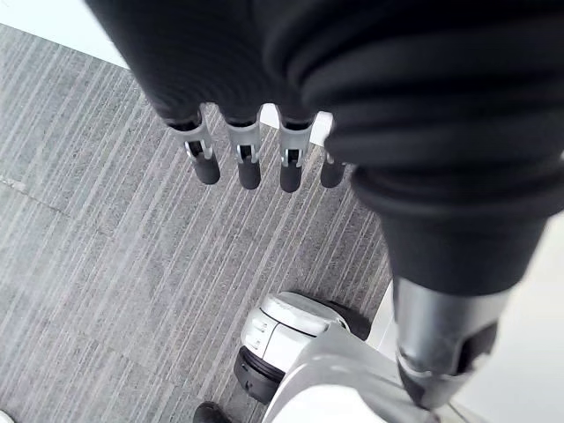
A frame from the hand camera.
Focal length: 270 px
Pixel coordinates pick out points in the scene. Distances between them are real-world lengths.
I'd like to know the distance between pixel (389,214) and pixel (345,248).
About 542 mm.
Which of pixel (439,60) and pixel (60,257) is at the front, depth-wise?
Pixel (439,60) is closer.
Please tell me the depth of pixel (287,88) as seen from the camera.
79 mm, roughly.
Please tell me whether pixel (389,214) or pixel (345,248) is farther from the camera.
That would be pixel (345,248).
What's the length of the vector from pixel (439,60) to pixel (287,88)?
~45 mm
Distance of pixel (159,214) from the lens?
About 636 mm from the camera.
